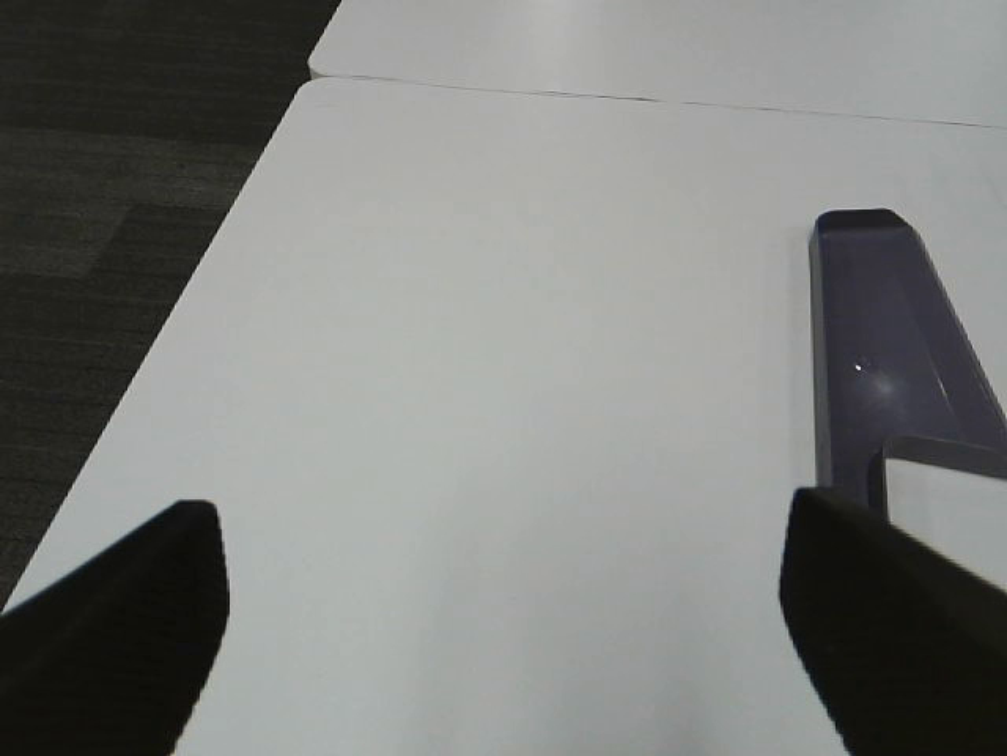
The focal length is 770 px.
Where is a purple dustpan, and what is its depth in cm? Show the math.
Pixel: (889, 355)
Edge pixels: (816, 355), (973, 350)
Span in the image = √((973 − 816)² + (355 − 350)²) = 157 px
True span ≈ 10.0 cm
Distance from the camera = focal length × true span ÷ span in the image = 770 × 10.0 ÷ 157 = 49.0 cm
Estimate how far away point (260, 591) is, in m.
0.38
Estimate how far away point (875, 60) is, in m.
0.74
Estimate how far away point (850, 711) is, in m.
0.10
